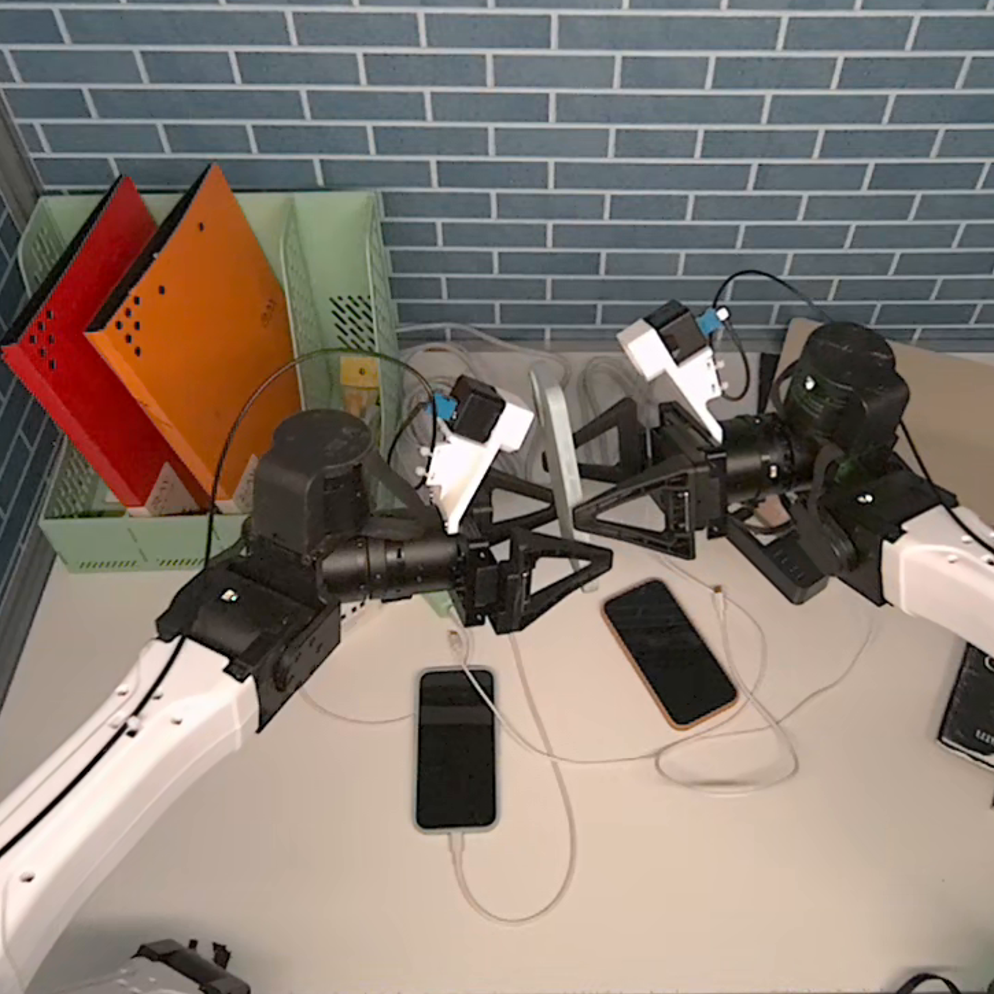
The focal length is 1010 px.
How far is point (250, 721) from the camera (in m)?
0.546
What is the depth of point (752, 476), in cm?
67.3
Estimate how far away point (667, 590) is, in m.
1.010
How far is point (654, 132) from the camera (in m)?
1.042
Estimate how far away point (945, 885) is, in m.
0.969
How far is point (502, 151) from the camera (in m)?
1.058
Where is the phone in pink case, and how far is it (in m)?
(683, 673), 0.952 m
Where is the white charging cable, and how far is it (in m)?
(775, 710), 0.938 m
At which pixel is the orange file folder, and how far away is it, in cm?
(176, 321), 85.9 cm
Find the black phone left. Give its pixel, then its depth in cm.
(455, 723), 91.6 cm
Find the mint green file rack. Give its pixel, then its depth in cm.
(56, 224), 100.3 cm
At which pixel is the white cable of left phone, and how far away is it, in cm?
(558, 768), 90.5 cm
